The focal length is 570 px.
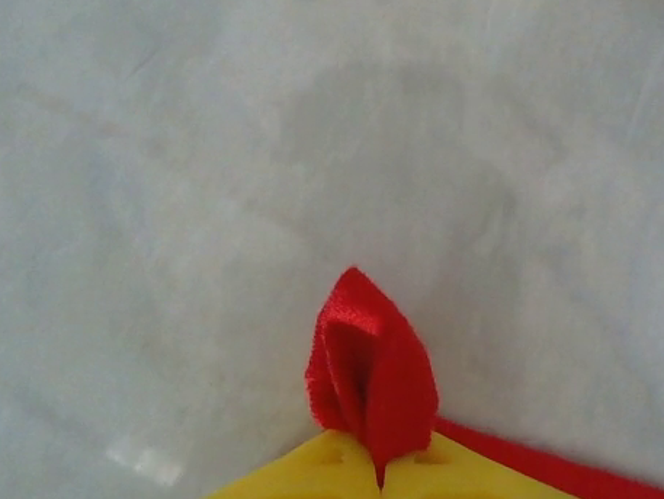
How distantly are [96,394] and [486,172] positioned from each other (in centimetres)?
7.6

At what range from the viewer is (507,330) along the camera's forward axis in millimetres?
95

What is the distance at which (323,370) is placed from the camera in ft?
0.295

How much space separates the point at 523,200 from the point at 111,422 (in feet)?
0.263

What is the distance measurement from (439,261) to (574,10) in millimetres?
44

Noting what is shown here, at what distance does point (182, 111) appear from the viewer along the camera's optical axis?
91 mm

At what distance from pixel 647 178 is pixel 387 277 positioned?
4.5cm

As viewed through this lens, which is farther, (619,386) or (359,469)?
(619,386)

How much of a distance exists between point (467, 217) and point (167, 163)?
0.160 feet

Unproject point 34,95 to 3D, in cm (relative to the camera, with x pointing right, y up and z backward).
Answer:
(-4.6, 2.4, -9.2)

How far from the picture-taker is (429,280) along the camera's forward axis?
0.094 metres

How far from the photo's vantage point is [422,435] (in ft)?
0.262

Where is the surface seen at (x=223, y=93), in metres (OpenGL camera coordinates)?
(-0.017, 0.024, -0.090)

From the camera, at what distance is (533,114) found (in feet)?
0.288

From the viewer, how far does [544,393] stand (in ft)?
0.318

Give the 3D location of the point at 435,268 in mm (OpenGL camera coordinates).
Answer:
(17, -3, -94)

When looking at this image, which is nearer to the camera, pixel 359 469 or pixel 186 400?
pixel 359 469

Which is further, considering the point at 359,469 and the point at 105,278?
the point at 105,278

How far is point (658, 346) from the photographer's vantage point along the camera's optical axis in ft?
0.308

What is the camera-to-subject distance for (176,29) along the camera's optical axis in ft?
0.291

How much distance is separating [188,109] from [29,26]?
0.088 ft
